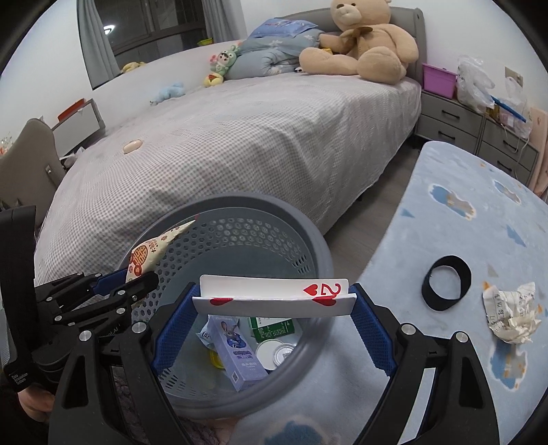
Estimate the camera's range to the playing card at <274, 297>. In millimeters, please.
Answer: Estimated at 104 mm.
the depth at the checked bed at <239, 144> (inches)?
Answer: 12.6 in, roughly.
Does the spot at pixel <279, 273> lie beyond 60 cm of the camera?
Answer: nope
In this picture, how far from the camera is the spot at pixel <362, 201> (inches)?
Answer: The camera is 33.7 in from the spot at pixel <362, 201>.
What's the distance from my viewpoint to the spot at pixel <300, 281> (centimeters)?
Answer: Maybe 11.5 cm.
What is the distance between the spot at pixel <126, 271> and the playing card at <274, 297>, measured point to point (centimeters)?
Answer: Roughly 15.9 cm in a straight line.
